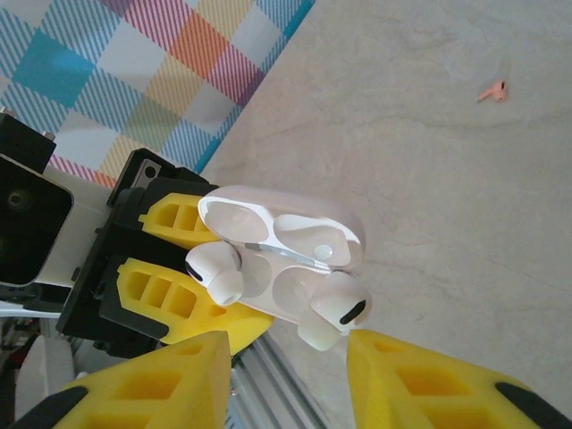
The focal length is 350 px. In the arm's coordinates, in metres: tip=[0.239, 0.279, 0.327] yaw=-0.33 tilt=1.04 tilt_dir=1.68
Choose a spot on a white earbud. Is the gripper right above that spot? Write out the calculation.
White earbud: at (213, 263)
Going straight down, the gripper lands at: (330, 352)
Gap right in the picture ≈ -0.024 m
Gap up in the picture ≈ 0.027 m
Picture right, in the arm's axes = (cos(yaw), sin(yaw)) = (cos(-0.33), sin(-0.33)) = (0.946, -0.324)
Picture up, in the arm's axes = (-sin(yaw), cos(yaw)) = (0.324, 0.946)
Move = gap right × picture right + gap up × picture up = -0.024 × (0.946, -0.324) + 0.027 × (0.324, 0.946) = (-0.014, 0.033) m
Target = tip + move = (0.239, 0.279) + (-0.014, 0.033) = (0.225, 0.312) m
Length of the move = √((-0.014)² + 0.033²) = 0.036 m
Lined up (within 0.02 m)? 0.036 ≥ 0.02, so no
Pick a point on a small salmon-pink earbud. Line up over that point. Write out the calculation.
Small salmon-pink earbud: at (499, 89)
Going straight down, the gripper lands at: (330, 352)
Gap right in the picture ≈ 0.078 m
Gap up in the picture ≈ 0.281 m
Picture right, in the arm's axes = (cos(yaw), sin(yaw)) = (cos(-0.33), sin(-0.33)) = (0.946, -0.324)
Picture up, in the arm's axes = (-sin(yaw), cos(yaw)) = (0.324, 0.946)
Move = gap right × picture right + gap up × picture up = 0.078 × (0.946, -0.324) + 0.281 × (0.324, 0.946) = (0.165, 0.241) m
Target = tip + move = (0.239, 0.279) + (0.165, 0.241) = (0.404, 0.520) m
Length of the move = √(0.165² + 0.241²) = 0.292 m
Already lined up (within 0.02 m)? 0.292 ≥ 0.02, so no
